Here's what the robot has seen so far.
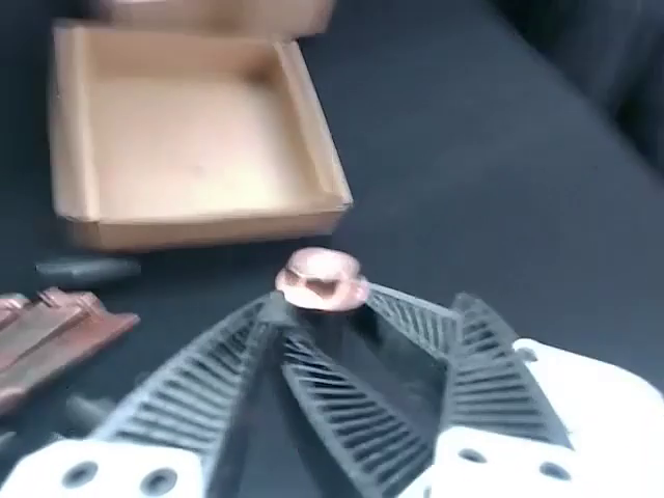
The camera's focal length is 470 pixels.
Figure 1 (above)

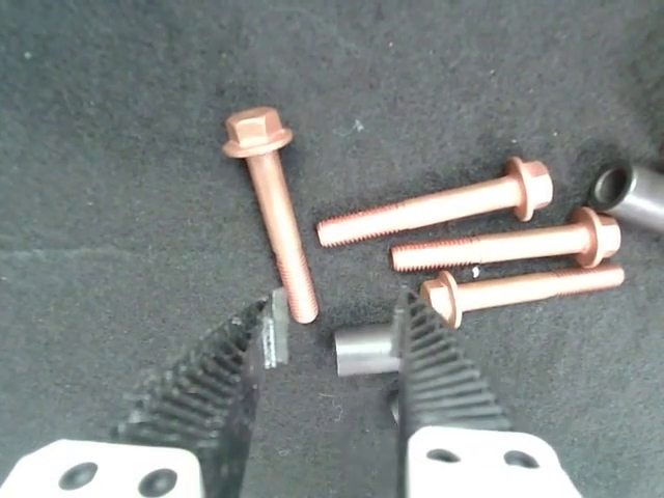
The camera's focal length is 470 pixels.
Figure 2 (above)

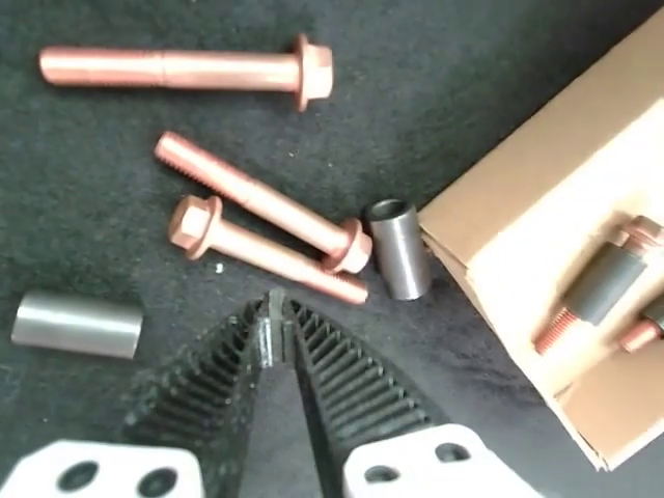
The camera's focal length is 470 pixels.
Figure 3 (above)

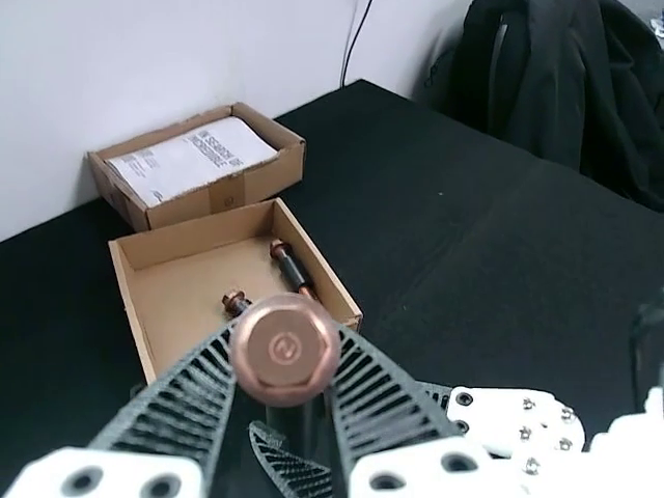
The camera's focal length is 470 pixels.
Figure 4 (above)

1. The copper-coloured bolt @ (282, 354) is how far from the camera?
9.2 cm from the camera.
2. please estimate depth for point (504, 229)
That's 55.1 cm.
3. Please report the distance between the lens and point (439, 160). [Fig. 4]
Looks like 63.2 cm.
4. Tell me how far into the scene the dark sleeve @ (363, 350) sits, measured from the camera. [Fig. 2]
15.3 cm, roughly.
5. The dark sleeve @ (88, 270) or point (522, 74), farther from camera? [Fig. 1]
Point (522, 74) is the farther one.
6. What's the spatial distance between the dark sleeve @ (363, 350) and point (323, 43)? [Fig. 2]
The distance is about 9.3 cm.
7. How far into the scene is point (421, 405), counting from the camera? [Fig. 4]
9.1 cm, roughly.
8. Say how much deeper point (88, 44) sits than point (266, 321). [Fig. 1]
17.2 cm farther.
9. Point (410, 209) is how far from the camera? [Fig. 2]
Roughly 13.9 cm.
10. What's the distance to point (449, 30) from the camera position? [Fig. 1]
I'd estimate 44.3 cm.
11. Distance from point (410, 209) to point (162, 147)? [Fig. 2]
Straight line: 7.4 cm.
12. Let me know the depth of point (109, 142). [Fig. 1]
Somewhere near 27.4 cm.
